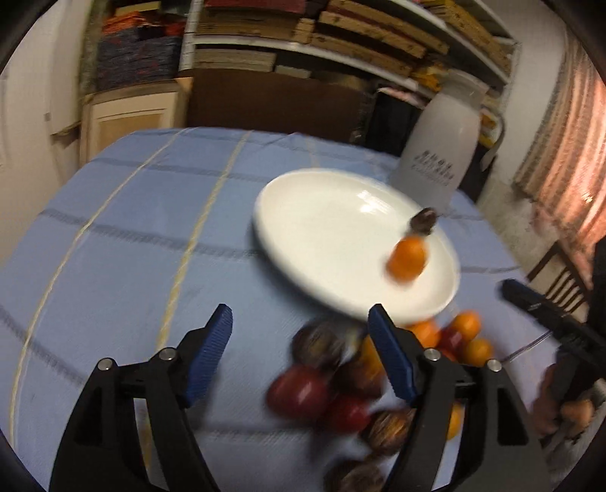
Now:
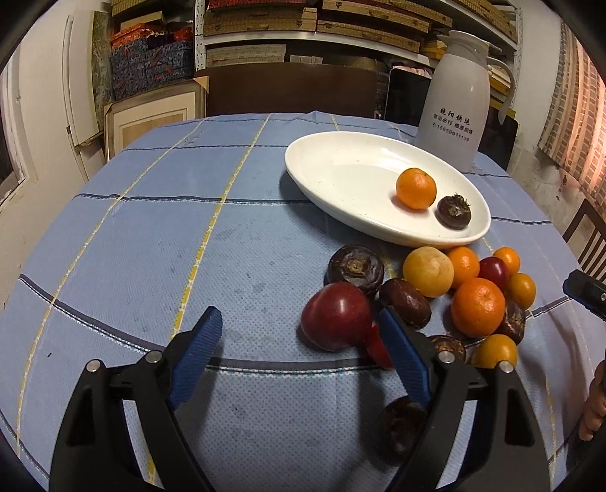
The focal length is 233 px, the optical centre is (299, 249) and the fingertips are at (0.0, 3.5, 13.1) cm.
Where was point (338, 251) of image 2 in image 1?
[301, 329]
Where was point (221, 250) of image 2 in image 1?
[188, 313]
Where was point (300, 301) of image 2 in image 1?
[263, 374]
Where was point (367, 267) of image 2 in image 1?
[327, 349]
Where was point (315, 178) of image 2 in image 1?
[287, 234]
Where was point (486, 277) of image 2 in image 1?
[443, 348]
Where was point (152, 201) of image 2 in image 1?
[119, 238]
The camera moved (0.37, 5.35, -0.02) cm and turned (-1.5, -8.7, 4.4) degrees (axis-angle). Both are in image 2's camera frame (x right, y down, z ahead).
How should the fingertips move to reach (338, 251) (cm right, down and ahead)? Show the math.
In image 1: (301, 329)
Lens distortion: small
With the camera's turn undone = (301, 329) rotated by (1.5, 8.7, -4.4) degrees = (342, 322)
Disparity in y = 322 - 251 = 71 px
Pixels from centre = 322 - 249 = 73 px
Depth = (focal length * move down - pixels from centre * move ahead) / disparity = (233 * 5.35 - 73 * (-0.02)) / 71 = (1246.55 - (-1.46)) / 71 = 1248.01 / 71 = 17.6 cm
Right of the camera = (x - centre x) * depth / focal length = (338 - 299) * 17.6 / 233 = 2.9 cm
Down from the camera = (y - centre y) * depth / focal length = (251 - 249) * 17.6 / 233 = 0.2 cm
From the fingertips = (right, down, depth) - fingertips = (2.9, 0.2, 17.6) - (0.0, 3.5, 13.1) = (2.9, -3.3, 4.5) cm
Between the fingers? no
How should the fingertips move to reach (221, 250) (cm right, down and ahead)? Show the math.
In image 1: (188, 313)
Lens distortion: too large to triangulate
Depth by eye ≈ 18.9 cm
Right of the camera ≈ -6.6 cm
Down from the camera ≈ 0.1 cm
From the fingertips = (right, down, depth) - fingertips = (-6.6, 0.1, 18.9) - (0.0, 3.5, 13.1) = (-6.6, -3.4, 5.8) cm
Between the fingers? no
